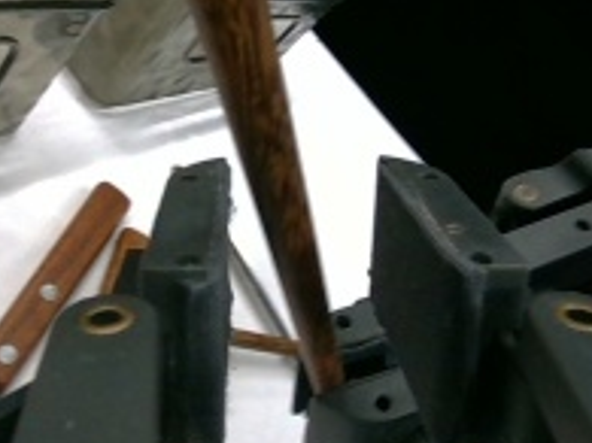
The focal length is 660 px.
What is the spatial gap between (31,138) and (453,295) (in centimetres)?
22.7

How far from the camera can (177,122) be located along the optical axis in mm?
332

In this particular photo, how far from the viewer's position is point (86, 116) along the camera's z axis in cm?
28.9

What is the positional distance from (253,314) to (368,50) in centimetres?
94.3

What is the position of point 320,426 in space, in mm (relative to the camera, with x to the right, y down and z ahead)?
(4, 36, 121)

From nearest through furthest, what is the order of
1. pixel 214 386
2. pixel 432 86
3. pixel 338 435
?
pixel 214 386
pixel 338 435
pixel 432 86

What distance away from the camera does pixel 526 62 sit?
1051 millimetres

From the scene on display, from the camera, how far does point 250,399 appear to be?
0.267 metres

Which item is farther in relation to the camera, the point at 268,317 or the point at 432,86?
the point at 432,86

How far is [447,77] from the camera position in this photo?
1.112m

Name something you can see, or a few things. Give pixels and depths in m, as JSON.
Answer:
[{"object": "wooden-handled knife", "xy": [50, 286], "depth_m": 0.218}]

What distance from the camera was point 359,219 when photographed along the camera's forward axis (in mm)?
403

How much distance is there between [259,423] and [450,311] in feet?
0.664

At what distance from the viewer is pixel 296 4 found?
1.084ft

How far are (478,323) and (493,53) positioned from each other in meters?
1.072

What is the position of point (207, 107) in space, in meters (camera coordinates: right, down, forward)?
(-0.049, -0.063, 0.357)

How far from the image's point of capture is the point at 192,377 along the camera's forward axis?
0.239 feet

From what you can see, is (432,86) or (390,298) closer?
(390,298)
